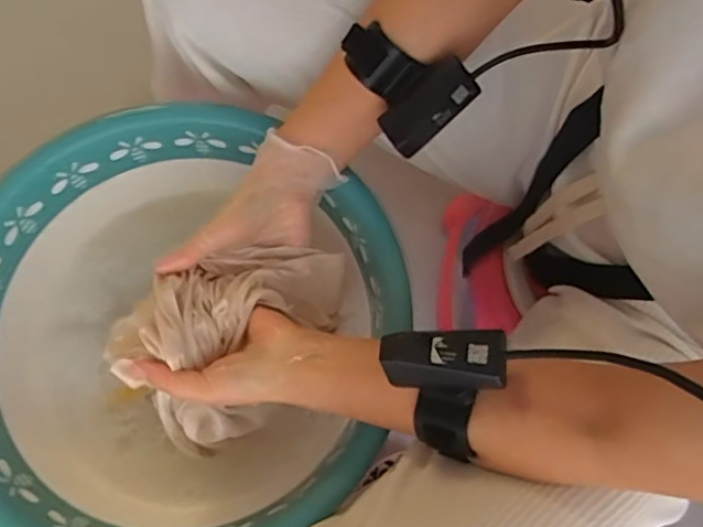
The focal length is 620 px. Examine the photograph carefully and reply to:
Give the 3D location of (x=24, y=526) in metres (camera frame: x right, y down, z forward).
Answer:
(-0.236, 0.190, 0.447)

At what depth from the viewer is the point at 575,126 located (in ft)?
1.494

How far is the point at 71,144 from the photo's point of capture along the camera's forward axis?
518 mm

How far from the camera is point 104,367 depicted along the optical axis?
1.844 feet

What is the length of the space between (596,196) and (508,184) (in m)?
0.123

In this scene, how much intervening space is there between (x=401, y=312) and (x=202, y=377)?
0.149 metres

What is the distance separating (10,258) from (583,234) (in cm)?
46.8

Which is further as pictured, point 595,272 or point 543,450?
point 595,272

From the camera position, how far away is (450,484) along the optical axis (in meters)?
0.380

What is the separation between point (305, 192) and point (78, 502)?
0.325 meters

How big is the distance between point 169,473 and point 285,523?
0.462ft

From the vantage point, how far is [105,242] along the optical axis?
0.589 meters

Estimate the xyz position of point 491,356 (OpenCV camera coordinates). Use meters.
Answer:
(0.079, 0.052, 0.346)

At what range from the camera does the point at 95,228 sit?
1.932ft

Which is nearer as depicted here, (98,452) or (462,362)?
(462,362)

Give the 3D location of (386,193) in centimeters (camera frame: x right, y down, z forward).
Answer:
(5.1, -10.2, 90.7)

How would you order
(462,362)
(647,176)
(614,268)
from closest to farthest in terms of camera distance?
(647,176) → (462,362) → (614,268)

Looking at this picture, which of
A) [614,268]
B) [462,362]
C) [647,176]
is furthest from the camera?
[614,268]

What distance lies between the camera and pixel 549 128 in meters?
0.509

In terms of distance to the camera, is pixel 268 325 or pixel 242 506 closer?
pixel 268 325

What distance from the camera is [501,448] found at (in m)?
0.361

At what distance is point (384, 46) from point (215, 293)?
0.703 ft

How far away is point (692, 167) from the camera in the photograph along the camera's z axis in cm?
28.4
